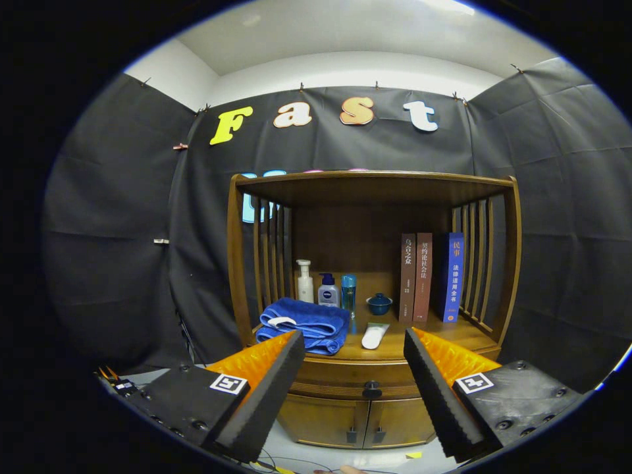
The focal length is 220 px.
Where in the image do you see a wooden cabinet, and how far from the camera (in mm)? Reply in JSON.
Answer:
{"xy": [371, 276], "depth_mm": 668}

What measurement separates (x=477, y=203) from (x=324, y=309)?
490 millimetres

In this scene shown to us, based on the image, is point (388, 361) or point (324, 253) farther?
point (324, 253)

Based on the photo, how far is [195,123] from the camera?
126.7 cm

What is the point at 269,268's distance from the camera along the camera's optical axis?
55.0 centimetres

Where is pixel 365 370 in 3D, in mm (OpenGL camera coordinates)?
(78, -283, -319)

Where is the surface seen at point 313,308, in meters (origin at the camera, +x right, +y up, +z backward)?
(-0.012, -0.190, -0.479)

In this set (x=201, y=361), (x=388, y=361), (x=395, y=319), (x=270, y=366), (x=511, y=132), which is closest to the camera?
(x=270, y=366)

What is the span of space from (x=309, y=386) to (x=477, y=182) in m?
0.567

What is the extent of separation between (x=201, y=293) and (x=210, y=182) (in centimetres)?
76.5

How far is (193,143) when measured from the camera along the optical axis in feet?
4.096

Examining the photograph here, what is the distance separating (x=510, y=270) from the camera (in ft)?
0.880

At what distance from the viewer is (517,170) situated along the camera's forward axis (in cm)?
64.4

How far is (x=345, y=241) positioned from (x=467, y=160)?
37.18 inches

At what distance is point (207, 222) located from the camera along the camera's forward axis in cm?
114.9

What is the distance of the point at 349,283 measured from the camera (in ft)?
1.809

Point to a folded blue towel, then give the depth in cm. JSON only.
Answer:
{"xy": [305, 324], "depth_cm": 40.5}

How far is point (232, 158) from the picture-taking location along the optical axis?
117.9 cm

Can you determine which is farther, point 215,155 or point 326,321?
point 215,155

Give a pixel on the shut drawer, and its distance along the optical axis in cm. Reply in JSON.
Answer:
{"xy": [350, 378], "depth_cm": 32.6}
